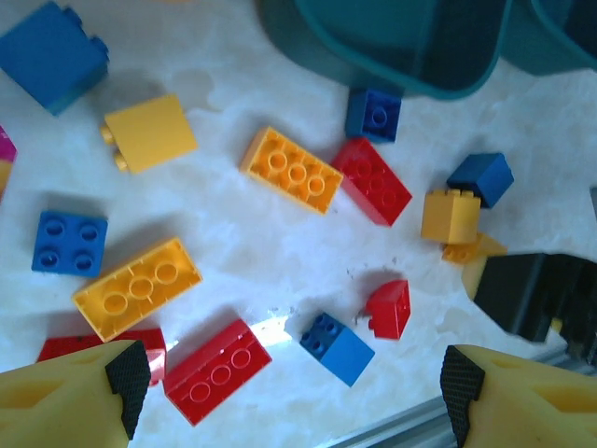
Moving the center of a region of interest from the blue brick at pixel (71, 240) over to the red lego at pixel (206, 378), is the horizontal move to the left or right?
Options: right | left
right
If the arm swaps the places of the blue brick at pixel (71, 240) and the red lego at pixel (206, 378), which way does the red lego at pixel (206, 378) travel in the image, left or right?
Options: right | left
left
